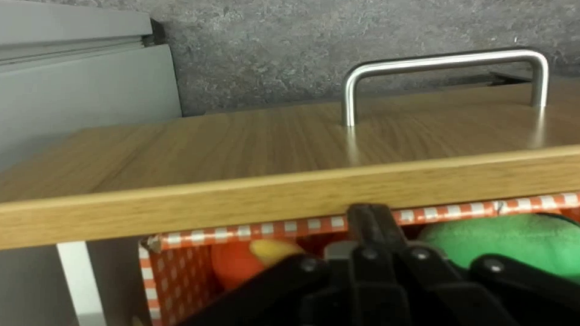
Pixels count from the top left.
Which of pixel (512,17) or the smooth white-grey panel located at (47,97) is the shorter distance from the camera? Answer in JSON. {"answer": "smooth white-grey panel located at (47,97)"}
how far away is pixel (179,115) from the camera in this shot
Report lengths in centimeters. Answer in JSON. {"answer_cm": 96.0}
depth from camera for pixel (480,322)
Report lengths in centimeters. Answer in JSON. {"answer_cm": 9.1}
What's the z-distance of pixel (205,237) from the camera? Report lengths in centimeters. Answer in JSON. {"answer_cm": 20.2}
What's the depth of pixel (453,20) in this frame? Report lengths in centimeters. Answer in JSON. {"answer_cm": 92.7}
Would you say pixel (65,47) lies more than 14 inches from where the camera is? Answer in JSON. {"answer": true}
